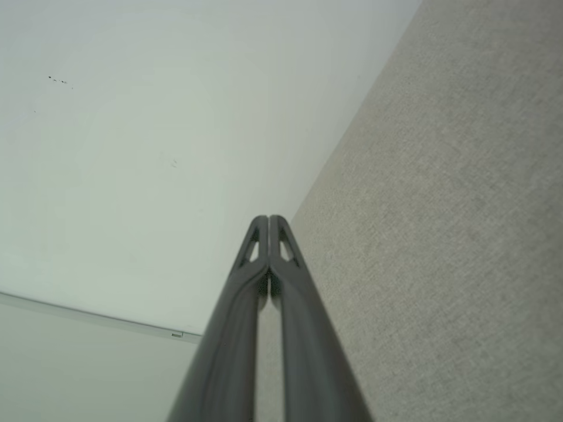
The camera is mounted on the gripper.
which is deeper the surface at (x=235, y=224) or the surface at (x=70, y=98)
Answer: The surface at (x=235, y=224).
Tell me the distance from the viewpoint to the surface at (x=60, y=364).
Answer: 76.5 centimetres from the camera.
What's the depth to the surface at (x=272, y=49)?
Answer: Estimated at 51.9 centimetres.
Farther one, the surface at (x=46, y=264) or the surface at (x=355, y=60)?
Answer: The farther one is the surface at (x=46, y=264).
